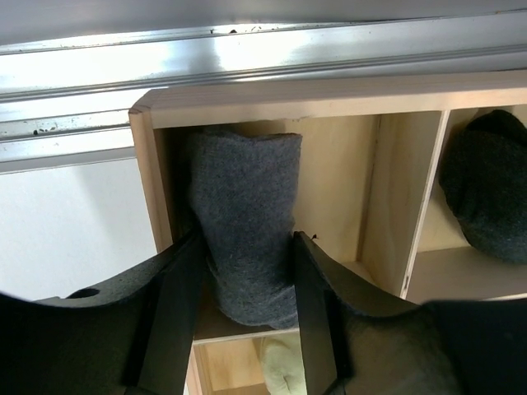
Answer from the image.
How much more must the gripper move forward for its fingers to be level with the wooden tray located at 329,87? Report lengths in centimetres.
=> 3.7
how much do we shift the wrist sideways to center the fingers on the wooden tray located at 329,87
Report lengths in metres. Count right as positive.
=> 0.033
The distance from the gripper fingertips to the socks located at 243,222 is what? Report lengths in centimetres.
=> 2.6
